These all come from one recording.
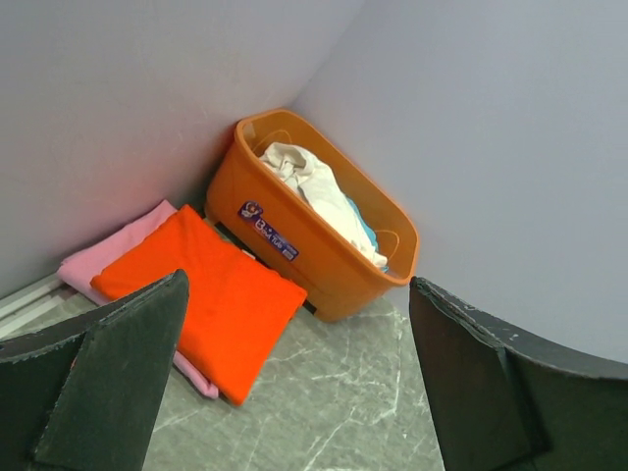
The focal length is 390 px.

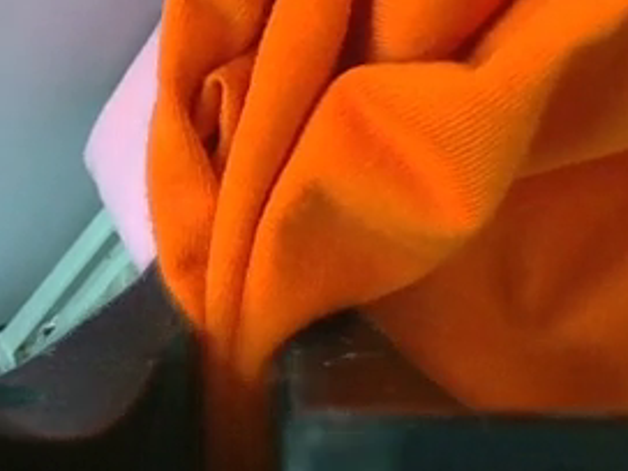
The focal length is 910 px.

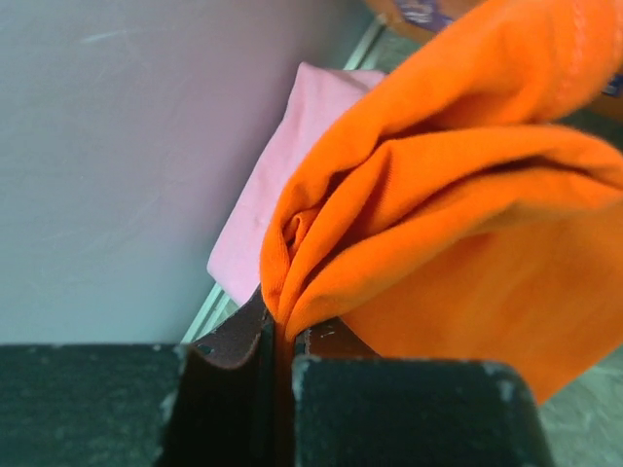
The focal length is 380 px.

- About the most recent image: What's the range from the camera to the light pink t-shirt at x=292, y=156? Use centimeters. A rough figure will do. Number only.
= 31
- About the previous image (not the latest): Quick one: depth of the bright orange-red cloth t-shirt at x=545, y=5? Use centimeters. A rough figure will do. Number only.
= 12
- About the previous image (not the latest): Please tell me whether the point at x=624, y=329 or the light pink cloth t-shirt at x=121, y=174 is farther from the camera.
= light pink cloth t-shirt at x=121, y=174
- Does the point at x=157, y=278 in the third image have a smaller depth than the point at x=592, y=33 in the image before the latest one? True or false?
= False.
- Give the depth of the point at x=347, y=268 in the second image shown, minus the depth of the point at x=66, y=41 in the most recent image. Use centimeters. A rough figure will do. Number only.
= -9
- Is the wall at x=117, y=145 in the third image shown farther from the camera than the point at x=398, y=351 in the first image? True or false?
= False.
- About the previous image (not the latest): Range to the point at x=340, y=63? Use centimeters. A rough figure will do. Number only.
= 12
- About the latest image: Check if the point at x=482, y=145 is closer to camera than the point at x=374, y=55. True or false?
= True.
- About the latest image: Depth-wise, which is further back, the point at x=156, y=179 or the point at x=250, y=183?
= point at x=250, y=183
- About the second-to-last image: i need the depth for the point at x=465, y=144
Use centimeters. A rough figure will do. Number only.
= 11
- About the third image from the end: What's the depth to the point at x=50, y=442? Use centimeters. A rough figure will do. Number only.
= 7
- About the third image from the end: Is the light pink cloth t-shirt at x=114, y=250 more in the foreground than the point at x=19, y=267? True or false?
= False.
